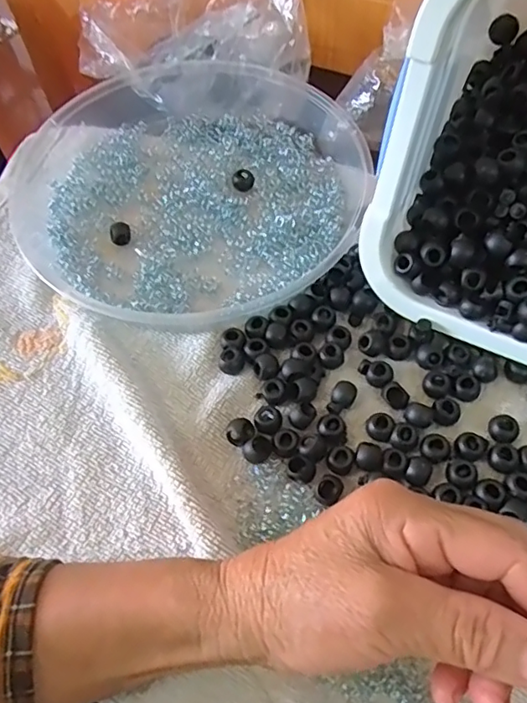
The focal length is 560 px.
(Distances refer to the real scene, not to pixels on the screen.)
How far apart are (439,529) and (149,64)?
0.420 metres

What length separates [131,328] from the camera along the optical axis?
1.161ft

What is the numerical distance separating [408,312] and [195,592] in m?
0.195

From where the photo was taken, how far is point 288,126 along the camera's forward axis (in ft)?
1.415

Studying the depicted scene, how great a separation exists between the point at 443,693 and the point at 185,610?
0.099 metres

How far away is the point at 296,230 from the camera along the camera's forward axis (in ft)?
1.242

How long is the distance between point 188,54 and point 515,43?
0.812ft

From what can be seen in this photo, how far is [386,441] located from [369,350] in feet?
0.186

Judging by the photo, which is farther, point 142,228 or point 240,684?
point 142,228

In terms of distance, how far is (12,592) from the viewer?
219 mm

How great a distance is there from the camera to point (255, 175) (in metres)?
0.408

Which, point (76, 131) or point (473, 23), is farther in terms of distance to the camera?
point (76, 131)

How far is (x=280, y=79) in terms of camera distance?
438mm

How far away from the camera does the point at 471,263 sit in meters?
0.305

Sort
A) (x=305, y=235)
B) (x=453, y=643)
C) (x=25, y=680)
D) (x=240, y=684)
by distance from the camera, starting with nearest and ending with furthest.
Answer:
(x=453, y=643) → (x=25, y=680) → (x=240, y=684) → (x=305, y=235)

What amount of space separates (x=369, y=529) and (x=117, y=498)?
0.153 metres

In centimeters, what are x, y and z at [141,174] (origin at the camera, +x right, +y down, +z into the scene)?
(-9.0, -13.1, 41.2)

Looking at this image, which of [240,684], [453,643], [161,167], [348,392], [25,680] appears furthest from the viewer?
[161,167]

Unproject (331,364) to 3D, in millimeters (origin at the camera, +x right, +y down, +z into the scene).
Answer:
(40, 7, 327)

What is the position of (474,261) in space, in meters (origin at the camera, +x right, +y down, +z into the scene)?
(0.116, -0.049, 0.305)

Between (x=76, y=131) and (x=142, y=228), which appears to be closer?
(x=142, y=228)

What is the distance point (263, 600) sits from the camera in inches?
7.89

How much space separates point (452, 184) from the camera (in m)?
0.315
